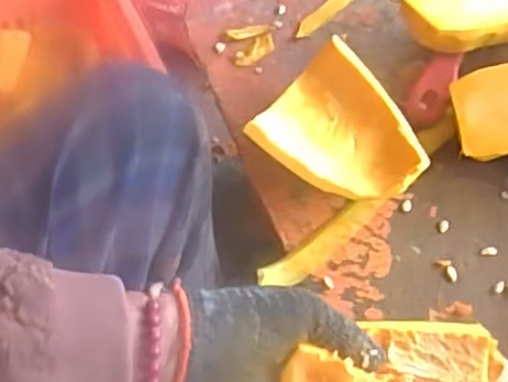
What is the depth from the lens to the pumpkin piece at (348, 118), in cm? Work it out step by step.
Edge pixels: (292, 82), (405, 192)
Actual size across the view ≈ 13.0 cm
Size in pixels = √((405 - 292)² + (192 - 82)²) = 158 px
Focal length ≈ 690 px
Depth = focal length · actual size / size in pixels = 690 · 13.0 / 158 = 56.8 cm
